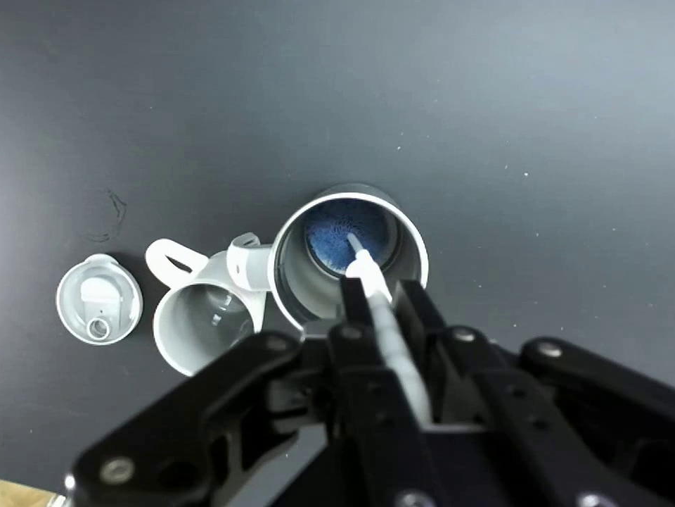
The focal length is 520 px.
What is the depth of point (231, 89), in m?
0.480
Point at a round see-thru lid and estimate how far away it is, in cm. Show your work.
Position in the image: (100, 298)
Edges: (68, 271), (129, 332)
Size in the image = sqrt((129 - 68)^2 + (332 - 271)^2) = 86 px
Real size: about 8.7 cm
Depth = focal length * real size / size in the image = 520 * 8.7 / 86 = 52.6 cm
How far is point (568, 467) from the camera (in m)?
0.076
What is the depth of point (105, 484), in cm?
7.9
